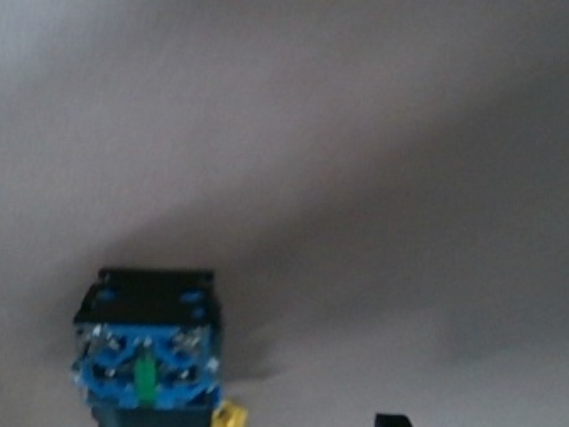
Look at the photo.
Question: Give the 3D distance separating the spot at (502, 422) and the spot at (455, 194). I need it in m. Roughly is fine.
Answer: 0.08 meters

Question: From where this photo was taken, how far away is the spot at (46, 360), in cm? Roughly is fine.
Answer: 19 centimeters

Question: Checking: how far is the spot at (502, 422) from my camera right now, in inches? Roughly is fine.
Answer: 8 inches

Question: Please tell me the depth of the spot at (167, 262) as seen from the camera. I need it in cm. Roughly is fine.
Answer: 18 centimeters

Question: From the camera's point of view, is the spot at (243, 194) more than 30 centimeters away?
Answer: Nope

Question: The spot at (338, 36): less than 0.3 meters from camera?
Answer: Yep

